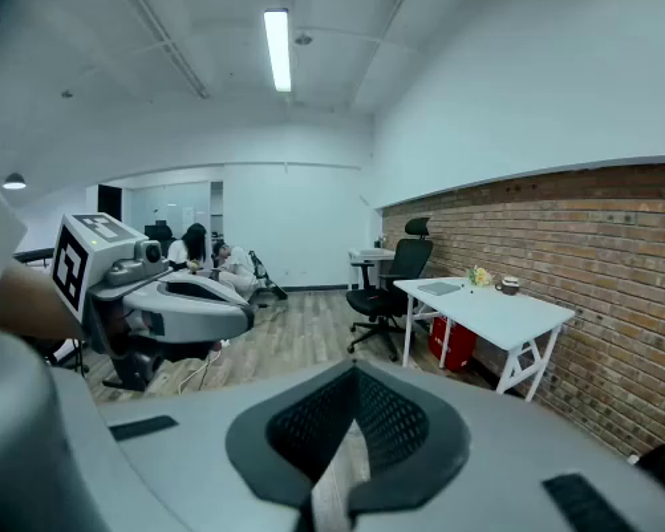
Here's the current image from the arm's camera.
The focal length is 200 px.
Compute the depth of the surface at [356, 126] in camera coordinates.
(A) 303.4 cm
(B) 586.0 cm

(A)

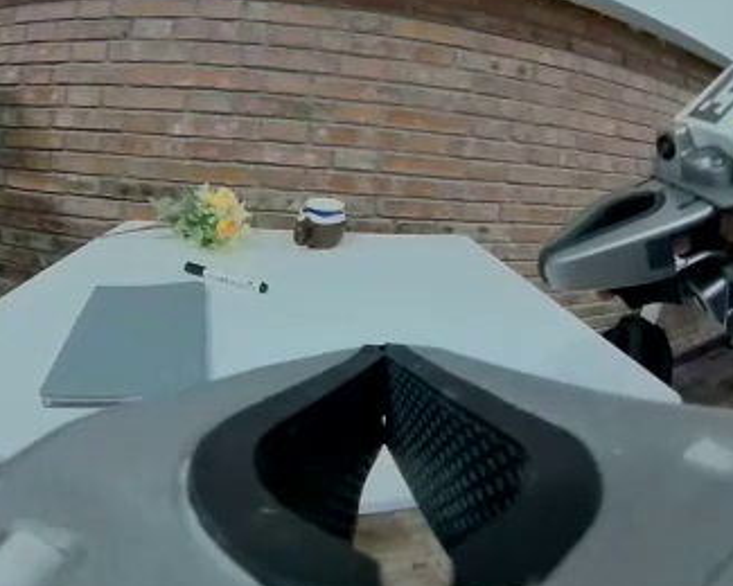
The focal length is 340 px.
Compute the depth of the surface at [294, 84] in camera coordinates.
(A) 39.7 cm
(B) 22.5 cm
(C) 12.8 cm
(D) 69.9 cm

(D)

